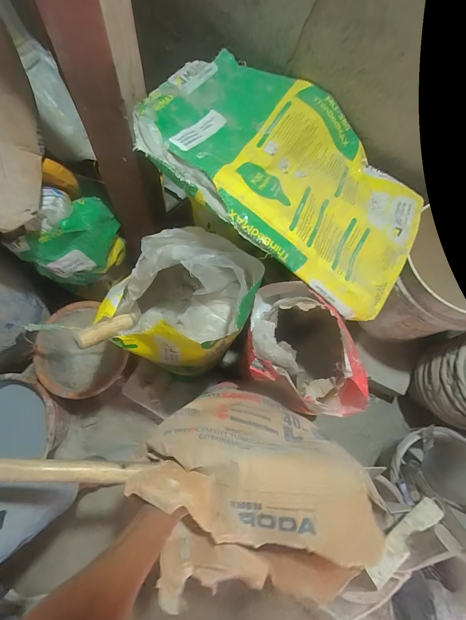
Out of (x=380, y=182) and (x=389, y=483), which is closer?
(x=380, y=182)

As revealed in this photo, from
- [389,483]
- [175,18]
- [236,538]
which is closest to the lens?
[236,538]

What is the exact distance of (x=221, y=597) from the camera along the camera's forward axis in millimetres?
820

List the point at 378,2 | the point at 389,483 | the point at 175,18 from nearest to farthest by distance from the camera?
the point at 378,2 < the point at 175,18 < the point at 389,483

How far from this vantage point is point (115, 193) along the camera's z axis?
0.74 metres

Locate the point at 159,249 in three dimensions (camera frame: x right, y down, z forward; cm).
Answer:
(-13.2, -10.9, 53.3)

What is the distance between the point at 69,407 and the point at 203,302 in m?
0.70

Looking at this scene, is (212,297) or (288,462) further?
(212,297)

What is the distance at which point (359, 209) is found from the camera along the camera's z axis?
61.9 cm

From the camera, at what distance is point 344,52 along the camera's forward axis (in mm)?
580

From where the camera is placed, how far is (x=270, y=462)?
416 mm

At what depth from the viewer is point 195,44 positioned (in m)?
0.76

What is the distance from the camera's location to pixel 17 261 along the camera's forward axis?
877 mm

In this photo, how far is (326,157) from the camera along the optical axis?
2.146ft

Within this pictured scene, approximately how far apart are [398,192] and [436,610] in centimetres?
104.1

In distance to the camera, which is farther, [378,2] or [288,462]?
[378,2]

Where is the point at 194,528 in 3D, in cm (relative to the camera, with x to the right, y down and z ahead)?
(-5.6, 32.0, 43.4)

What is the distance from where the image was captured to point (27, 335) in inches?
34.40

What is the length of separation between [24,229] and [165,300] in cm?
39.9

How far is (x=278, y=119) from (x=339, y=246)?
29.2 cm

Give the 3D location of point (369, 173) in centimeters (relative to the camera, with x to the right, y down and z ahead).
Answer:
(32.7, -32.8, 70.9)

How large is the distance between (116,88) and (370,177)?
0.56 metres

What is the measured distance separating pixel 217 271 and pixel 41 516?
575 millimetres
